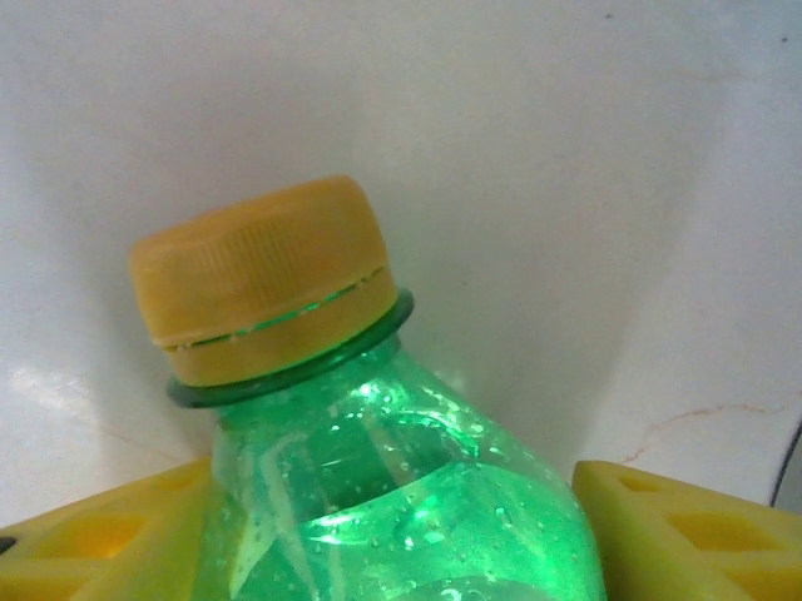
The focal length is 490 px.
Question: If the image were flipped so that left becomes right, which side of the green plastic bottle located at <401, 488> would the yellow cap located at <263, 282> be on, right or left?
Answer: right

Question: Seen from the camera, in which direction would pushing the green plastic bottle located at <401, 488> sideways never bring it nearer to the yellow cap located at <263, 282>: right or left?
Answer: right

Question: Suppose the picture is drawn on a screen starting at its top row. Which shows up first, the yellow cap located at <263, 282> or the green plastic bottle located at <401, 488>?
Answer: the yellow cap

